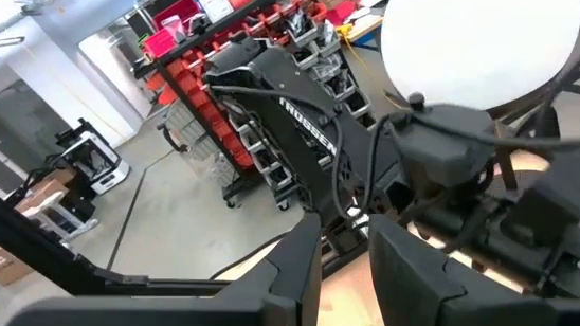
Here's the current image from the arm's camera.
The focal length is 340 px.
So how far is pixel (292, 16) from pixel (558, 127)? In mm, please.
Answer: 1638 mm
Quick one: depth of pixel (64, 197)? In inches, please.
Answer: 162.8 in
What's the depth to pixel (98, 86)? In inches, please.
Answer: 204.4 in
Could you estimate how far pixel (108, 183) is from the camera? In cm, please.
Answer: 502.1 cm
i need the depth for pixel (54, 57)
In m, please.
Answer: 4.897 m
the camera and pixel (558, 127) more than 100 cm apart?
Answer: no
